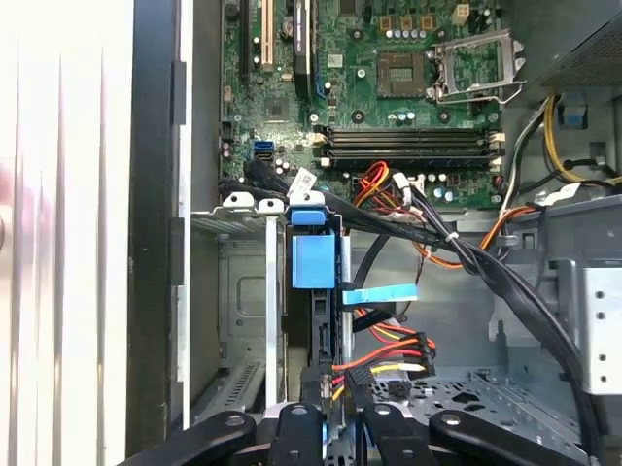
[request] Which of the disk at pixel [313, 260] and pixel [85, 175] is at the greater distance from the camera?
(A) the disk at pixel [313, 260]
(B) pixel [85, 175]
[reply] B
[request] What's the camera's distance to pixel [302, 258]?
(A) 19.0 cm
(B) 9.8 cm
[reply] A
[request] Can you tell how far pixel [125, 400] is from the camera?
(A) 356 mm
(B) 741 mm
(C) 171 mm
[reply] C
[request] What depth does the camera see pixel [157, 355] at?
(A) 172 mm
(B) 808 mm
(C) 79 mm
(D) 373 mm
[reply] A
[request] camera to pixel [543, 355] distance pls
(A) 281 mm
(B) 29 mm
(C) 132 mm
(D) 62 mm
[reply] A
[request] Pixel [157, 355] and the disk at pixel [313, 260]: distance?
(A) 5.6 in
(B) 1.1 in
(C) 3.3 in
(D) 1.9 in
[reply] C
